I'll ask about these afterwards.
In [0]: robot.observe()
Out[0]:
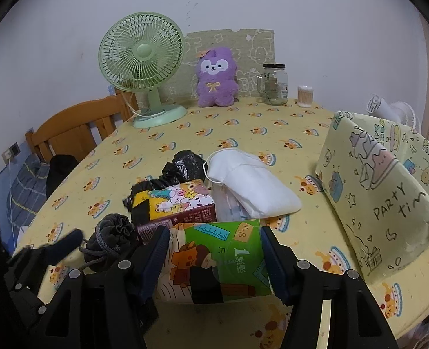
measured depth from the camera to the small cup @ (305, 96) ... 49.2 centimetres.
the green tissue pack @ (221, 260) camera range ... 9.7 centimetres.
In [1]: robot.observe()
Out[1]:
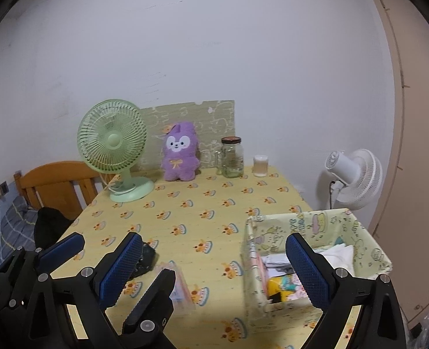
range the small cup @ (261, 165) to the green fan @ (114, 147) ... 48.7 centimetres.
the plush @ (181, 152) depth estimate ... 62.3 centimetres.
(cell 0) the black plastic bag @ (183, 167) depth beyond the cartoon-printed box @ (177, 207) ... 5.3 centimetres.
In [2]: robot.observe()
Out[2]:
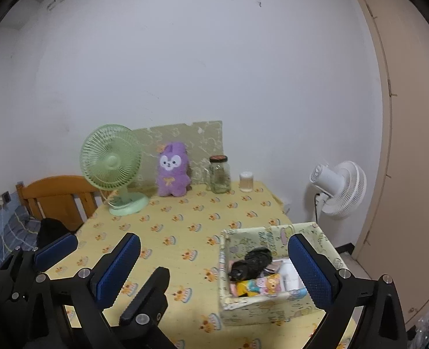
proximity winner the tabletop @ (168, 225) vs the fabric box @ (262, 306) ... The fabric box.
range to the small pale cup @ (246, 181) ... 69.4 centimetres.
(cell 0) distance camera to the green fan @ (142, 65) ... 33.5 centimetres.
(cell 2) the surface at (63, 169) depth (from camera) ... 73.0 centimetres.
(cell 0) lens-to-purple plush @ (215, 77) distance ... 50.1 centimetres.
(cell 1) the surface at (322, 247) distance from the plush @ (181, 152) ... 52.3 centimetres.
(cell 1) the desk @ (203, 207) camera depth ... 47.6 centimetres.
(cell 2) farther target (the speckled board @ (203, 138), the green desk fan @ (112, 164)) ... The speckled board.
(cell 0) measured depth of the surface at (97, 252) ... 11.9 centimetres.
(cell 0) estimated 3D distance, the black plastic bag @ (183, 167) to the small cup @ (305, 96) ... 50.9 centimetres.
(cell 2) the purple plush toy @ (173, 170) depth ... 68.3 centimetres.
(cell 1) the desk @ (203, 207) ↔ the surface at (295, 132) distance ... 52.5 centimetres.
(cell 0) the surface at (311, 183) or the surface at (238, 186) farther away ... The surface at (311, 183).
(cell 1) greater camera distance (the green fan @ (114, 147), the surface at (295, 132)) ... The surface at (295, 132).
